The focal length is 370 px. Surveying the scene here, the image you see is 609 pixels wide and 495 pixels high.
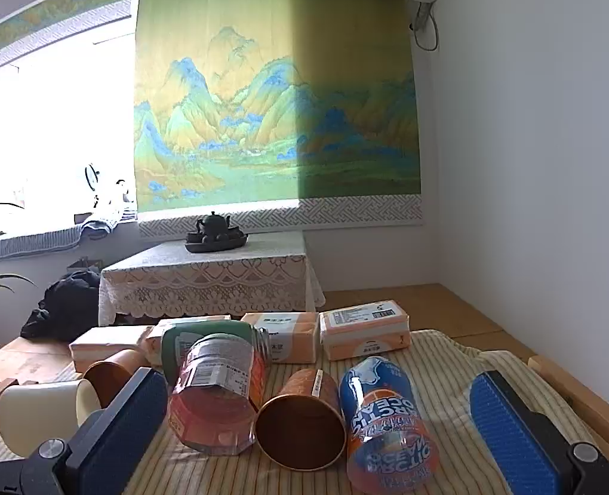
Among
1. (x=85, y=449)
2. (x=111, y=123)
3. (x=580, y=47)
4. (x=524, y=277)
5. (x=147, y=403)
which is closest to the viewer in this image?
(x=85, y=449)

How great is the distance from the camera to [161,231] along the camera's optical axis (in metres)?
1.800

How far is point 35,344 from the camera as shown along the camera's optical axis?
1242 mm

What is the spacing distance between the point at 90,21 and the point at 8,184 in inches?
65.42

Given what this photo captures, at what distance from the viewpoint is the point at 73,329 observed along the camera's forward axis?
1.303m

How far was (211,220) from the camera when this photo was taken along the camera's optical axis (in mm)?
1395

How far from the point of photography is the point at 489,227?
1.313 m

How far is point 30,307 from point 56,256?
436mm

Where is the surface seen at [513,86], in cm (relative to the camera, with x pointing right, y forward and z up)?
(69.7, 101.2, 55.5)

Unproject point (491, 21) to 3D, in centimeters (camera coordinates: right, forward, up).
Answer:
(67.9, 104.9, 85.3)

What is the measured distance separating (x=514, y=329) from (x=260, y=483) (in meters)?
1.199

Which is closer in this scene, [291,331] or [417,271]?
[291,331]

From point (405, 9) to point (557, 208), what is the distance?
1414 millimetres

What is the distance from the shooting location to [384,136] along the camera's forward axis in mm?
1769

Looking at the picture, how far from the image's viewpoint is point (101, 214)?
6.008 feet

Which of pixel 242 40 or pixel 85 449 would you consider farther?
pixel 242 40

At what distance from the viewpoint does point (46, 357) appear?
1134 millimetres

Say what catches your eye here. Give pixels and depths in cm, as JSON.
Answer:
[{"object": "blue-orange printed cup", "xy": [384, 427], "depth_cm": 22.5}, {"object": "orange cup", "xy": [109, 377], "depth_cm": 32.2}, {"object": "white cup", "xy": [43, 418], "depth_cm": 23.4}]
